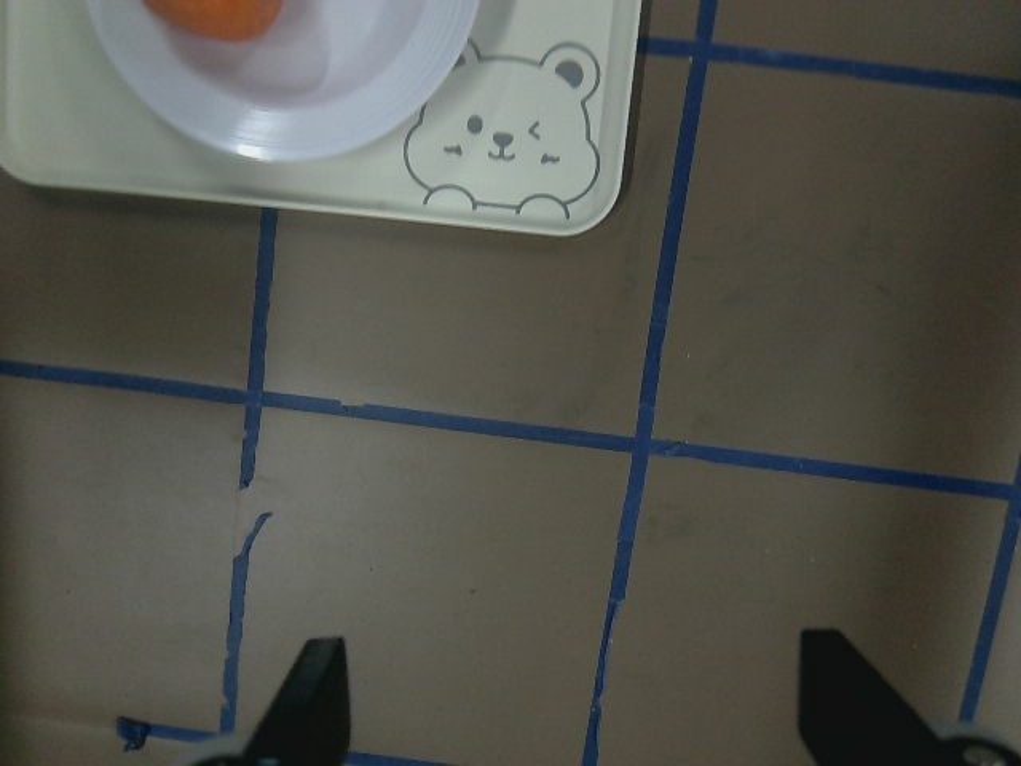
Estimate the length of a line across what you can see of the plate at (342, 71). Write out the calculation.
Actual size ≈ 18.6 cm
Edges: (125, 80), (442, 80)
Size in pixels = 442 - 125 = 317 px
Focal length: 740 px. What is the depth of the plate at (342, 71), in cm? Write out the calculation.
Depth = focal length · actual size / size in pixels = 740 · 18.6 / 317 = 43.4 cm
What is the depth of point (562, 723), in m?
0.492
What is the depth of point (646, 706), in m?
0.488
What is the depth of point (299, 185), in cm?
44.3
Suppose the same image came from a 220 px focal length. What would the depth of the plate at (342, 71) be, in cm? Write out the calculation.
Depth = focal length · actual size / size in pixels = 220 · 18.6 / 317 = 12.9 cm
